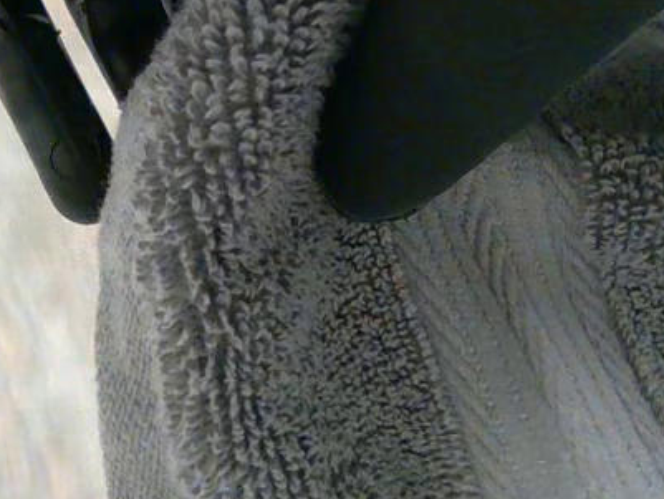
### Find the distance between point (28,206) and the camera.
0.547 m.

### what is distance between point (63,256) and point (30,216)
0.045 m.

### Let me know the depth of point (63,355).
0.574 m.

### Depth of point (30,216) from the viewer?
0.548 m.

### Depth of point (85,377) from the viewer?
0.582 m.

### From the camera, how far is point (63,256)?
0.561 m.

